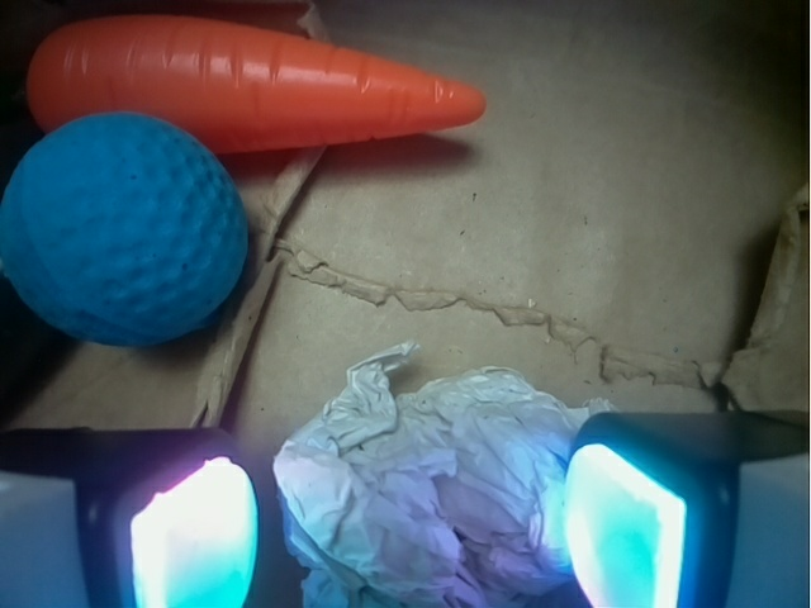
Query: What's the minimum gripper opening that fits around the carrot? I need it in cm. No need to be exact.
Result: 2 cm
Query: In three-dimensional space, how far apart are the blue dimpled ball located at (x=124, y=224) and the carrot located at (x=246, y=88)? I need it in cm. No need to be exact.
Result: 4 cm
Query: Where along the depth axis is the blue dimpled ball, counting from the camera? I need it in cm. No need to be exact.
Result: 6 cm
